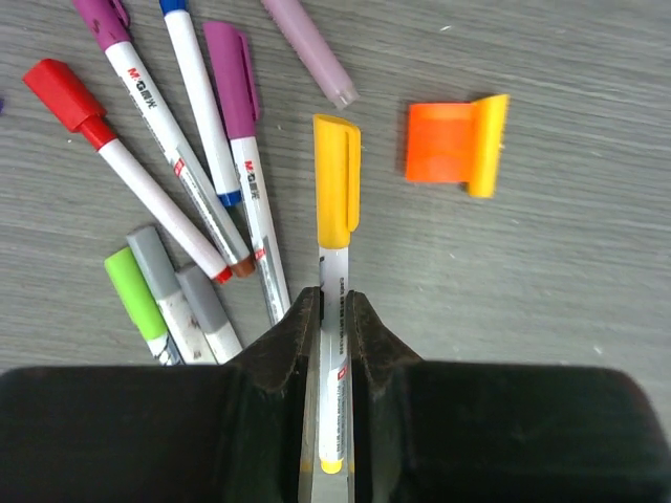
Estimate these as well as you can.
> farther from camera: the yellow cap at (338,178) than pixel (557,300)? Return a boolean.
False
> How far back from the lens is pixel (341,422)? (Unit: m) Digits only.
0.17
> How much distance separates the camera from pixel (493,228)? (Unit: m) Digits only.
0.19
